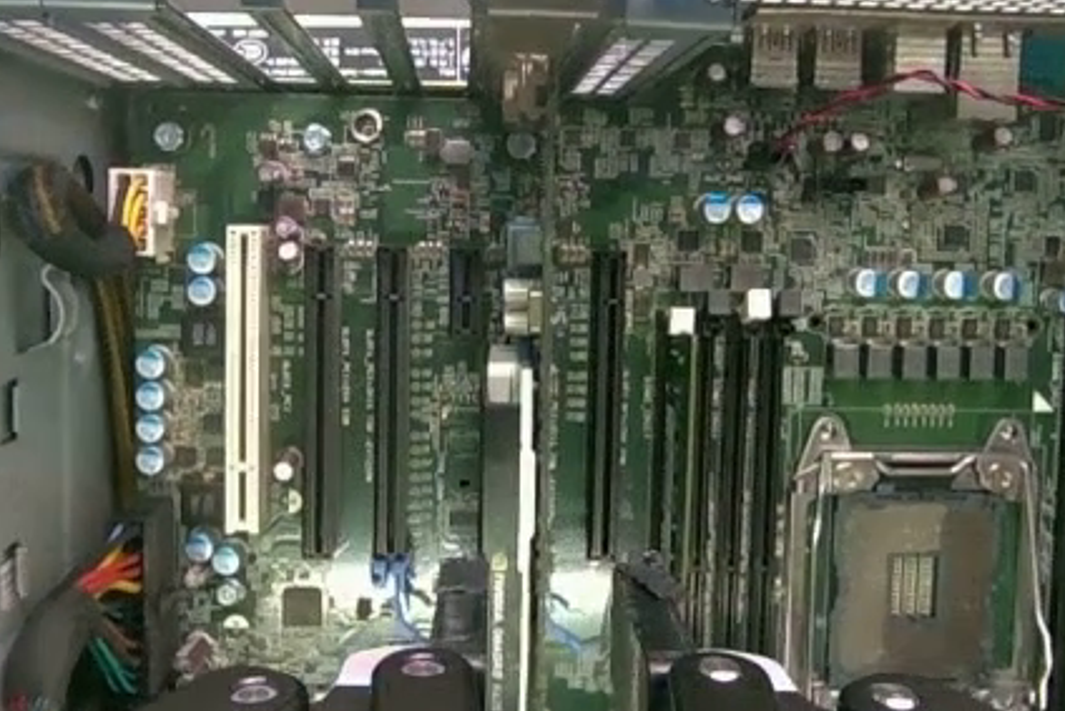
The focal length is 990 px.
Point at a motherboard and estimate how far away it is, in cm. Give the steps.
Position in the image: (724, 327)
Edge pixels: (175, 501), (1064, 399)
Apparent size = sqrt((1064 - 175)^2 + (501 - 399)^2) = 895 px
Physical size: about 26.5 cm
Distance = focal length * physical size / apparent size = 990 * 26.5 / 895 = 29.3 cm
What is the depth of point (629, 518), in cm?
29.2
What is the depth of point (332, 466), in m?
0.28
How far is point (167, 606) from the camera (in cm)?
27.5
